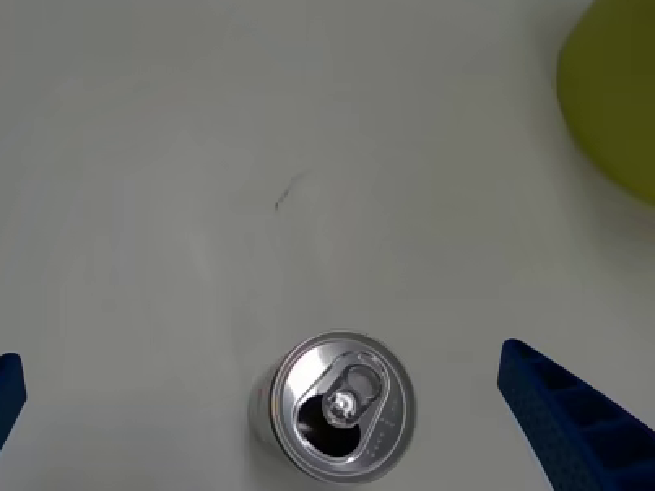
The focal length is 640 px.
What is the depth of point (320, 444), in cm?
21.8
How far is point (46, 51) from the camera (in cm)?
36.2
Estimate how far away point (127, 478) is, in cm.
29.2
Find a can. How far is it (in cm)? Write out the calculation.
Pixel: (329, 405)
Edge pixels: (286, 356), (394, 464)
Size in the image = √((394 - 286)² + (464 - 356)²) = 153 px
Physical size ≈ 5.2 cm
Depth = focal length × physical size / size in the image = 640 × 5.2 / 153 = 21.8 cm
